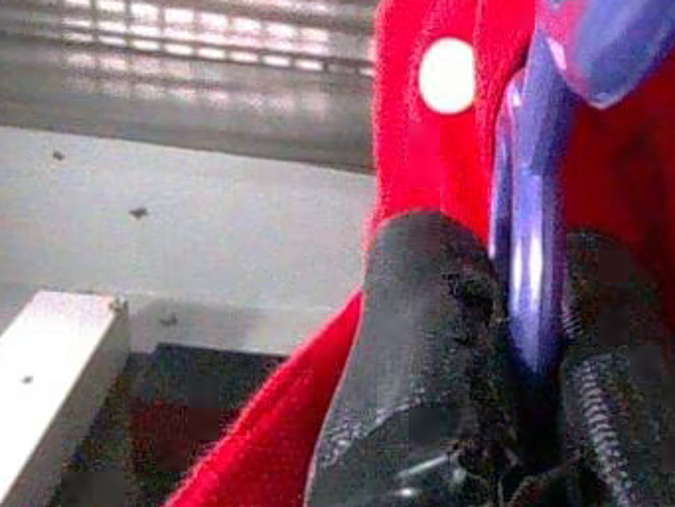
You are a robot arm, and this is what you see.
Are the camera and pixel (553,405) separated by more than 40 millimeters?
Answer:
yes
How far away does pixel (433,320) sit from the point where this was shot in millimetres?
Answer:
68 millimeters.
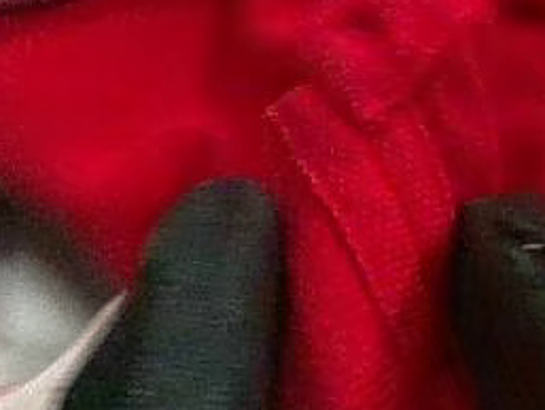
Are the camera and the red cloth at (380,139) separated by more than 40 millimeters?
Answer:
yes
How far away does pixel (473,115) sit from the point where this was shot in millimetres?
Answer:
114 millimeters.
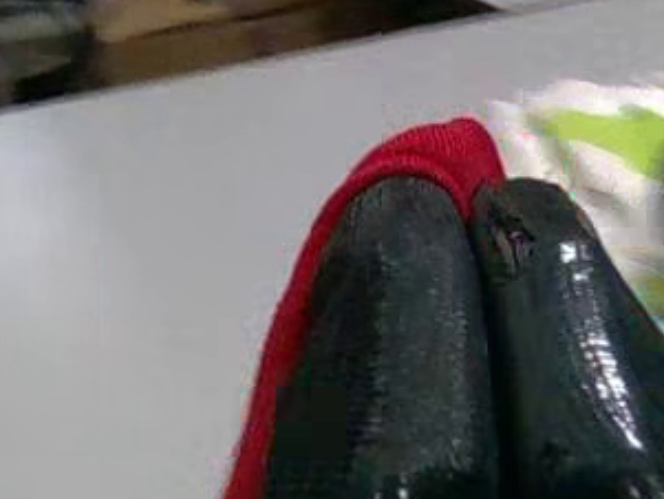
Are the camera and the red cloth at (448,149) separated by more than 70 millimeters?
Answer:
yes
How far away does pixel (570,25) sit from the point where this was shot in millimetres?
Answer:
809 millimeters.
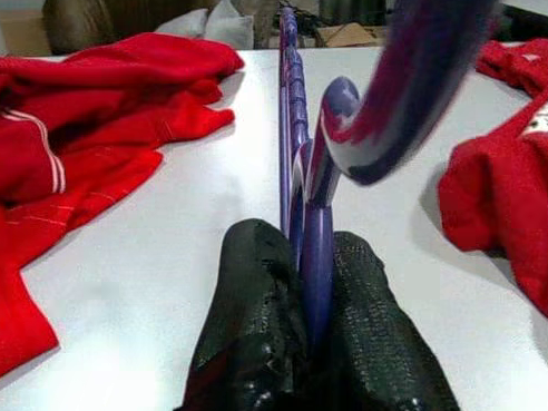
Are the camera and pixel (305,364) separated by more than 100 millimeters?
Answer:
no
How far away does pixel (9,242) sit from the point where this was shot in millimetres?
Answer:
274 millimeters.
